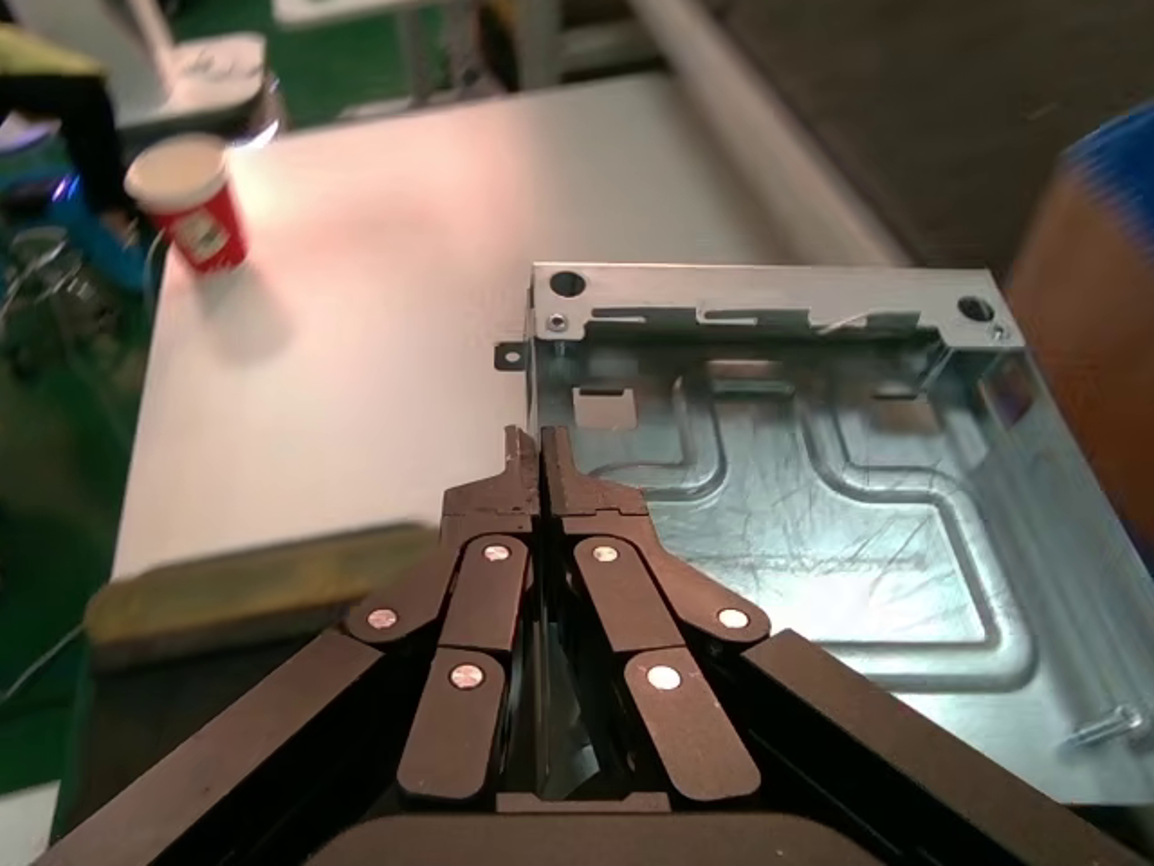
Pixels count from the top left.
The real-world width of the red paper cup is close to 3.1 in.
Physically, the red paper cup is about 4.9 in in length.
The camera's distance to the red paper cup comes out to 27.9 in.
